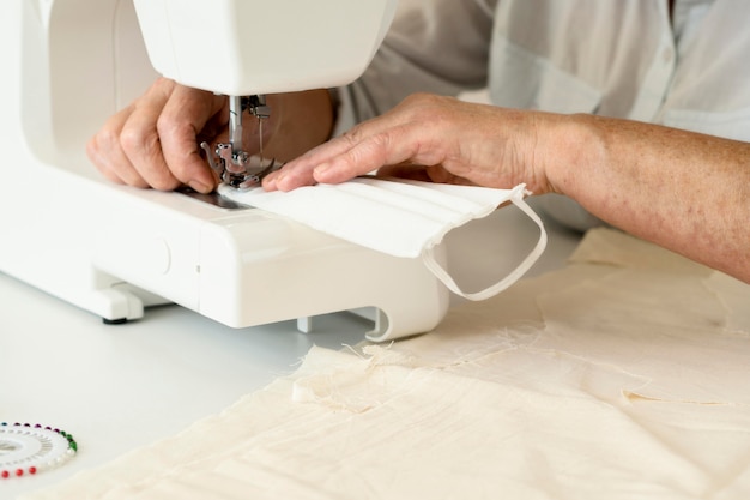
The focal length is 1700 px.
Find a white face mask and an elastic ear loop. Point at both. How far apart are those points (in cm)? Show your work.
White face mask: at (397, 216), depth ≈ 91.1 cm
Elastic ear loop: at (510, 275), depth ≈ 91.4 cm
Offset in the image plane ≈ 6.9 cm
Depth offset = 91.4 − 91.1 = 0.3 cm
Straight-line distance = √(offset in the image plane² + depth offset²) = √(6.9² + 0.3²) = 6.9 cm
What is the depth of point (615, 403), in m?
0.902
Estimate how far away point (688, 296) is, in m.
1.127
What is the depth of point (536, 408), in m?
0.888
